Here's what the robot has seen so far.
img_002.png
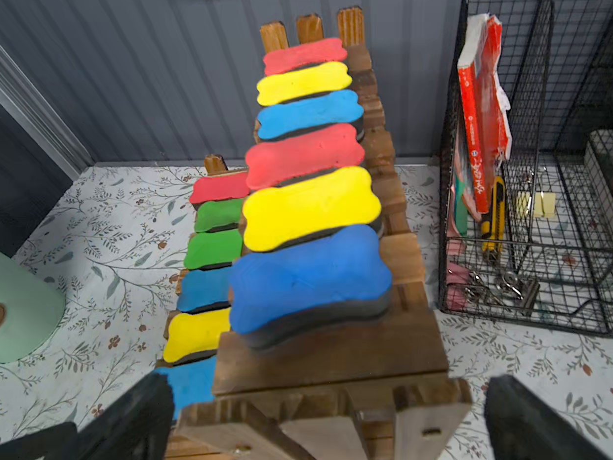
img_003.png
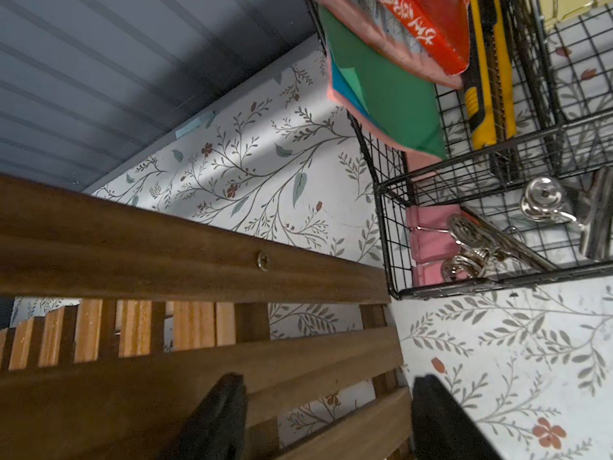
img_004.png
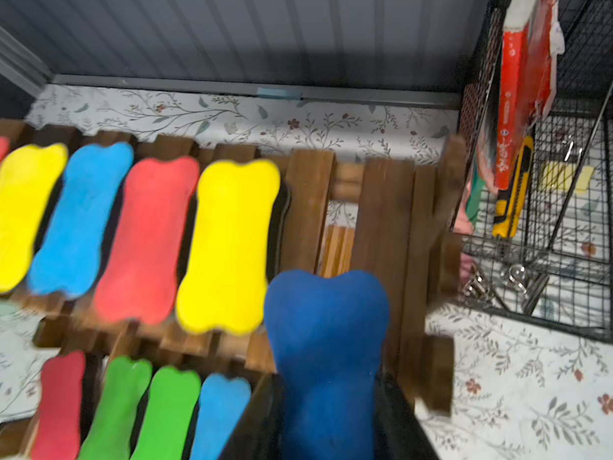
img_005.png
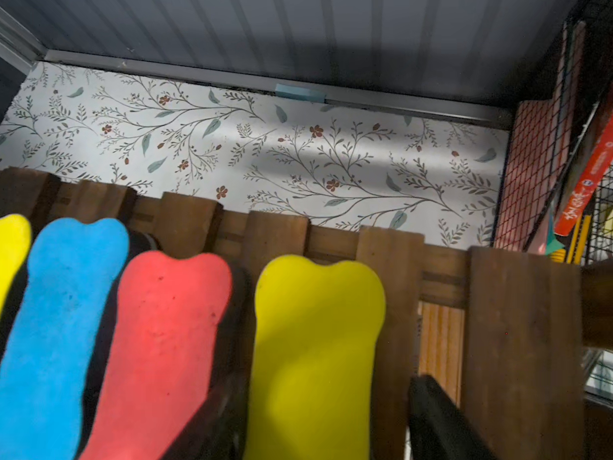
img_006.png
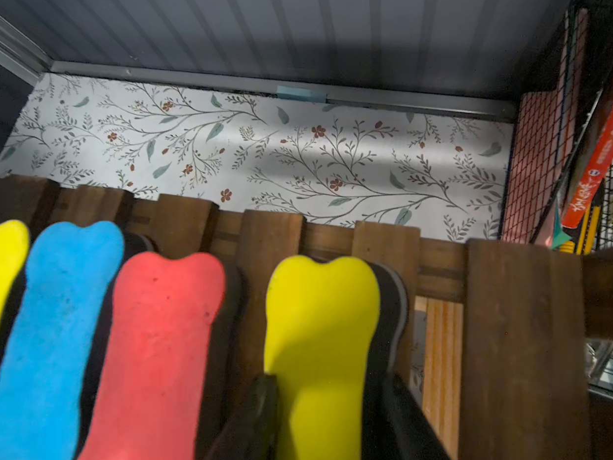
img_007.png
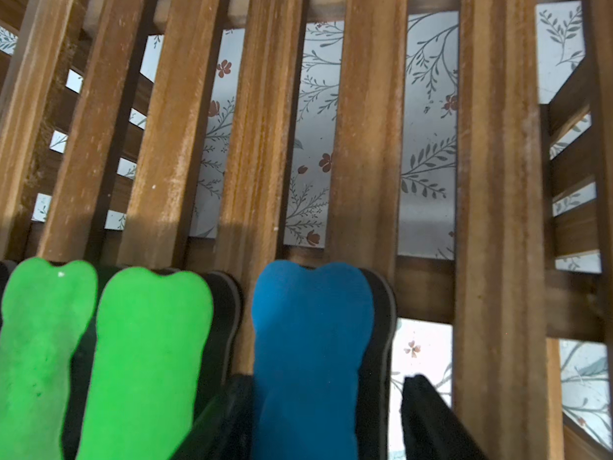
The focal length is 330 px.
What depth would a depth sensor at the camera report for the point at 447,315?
10.4 centimetres.
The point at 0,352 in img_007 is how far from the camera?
11.8 centimetres.
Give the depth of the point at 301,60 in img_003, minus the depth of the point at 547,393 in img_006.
25.6 centimetres.
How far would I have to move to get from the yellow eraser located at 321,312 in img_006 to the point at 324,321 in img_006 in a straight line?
0.2 centimetres.
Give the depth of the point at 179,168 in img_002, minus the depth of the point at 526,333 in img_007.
61.8 centimetres.
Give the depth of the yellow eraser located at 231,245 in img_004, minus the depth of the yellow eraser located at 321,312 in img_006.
5.2 centimetres.
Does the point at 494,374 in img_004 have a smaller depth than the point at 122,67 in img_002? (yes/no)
Yes.
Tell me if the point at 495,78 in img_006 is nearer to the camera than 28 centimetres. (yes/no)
No.
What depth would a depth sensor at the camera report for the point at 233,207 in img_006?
44.1 centimetres.
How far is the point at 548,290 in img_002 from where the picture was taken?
40.7 centimetres.
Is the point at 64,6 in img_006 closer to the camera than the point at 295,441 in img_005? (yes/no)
No.
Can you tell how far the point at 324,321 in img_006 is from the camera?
9.3 centimetres.
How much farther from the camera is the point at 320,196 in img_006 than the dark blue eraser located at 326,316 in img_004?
32.1 centimetres.
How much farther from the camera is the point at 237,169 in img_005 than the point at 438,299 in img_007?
34.5 centimetres.
